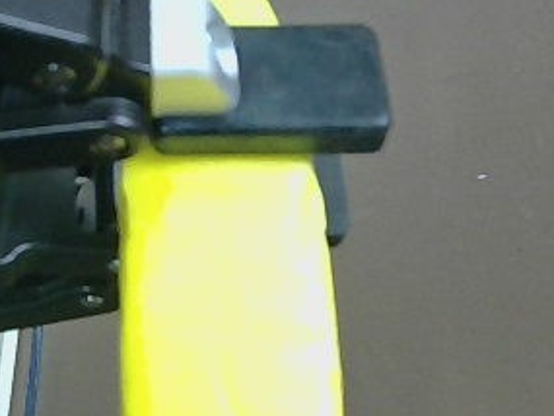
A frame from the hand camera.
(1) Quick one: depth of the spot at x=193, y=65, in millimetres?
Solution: Roughly 126 mm
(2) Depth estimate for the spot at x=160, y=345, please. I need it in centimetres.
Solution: Roughly 12.9 cm
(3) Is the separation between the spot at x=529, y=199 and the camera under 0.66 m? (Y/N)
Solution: Y
